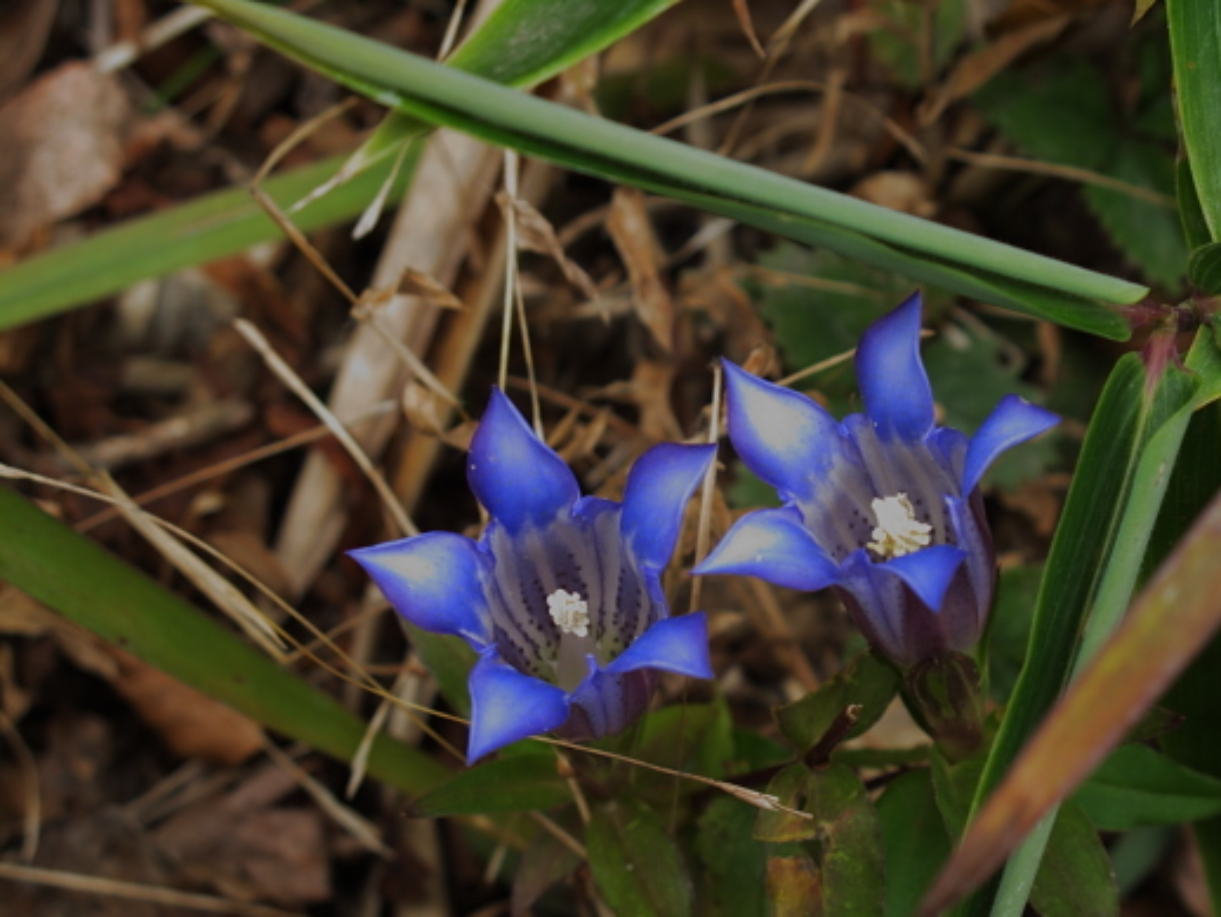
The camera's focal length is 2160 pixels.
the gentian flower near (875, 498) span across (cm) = 4.4
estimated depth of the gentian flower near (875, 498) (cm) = 28.3
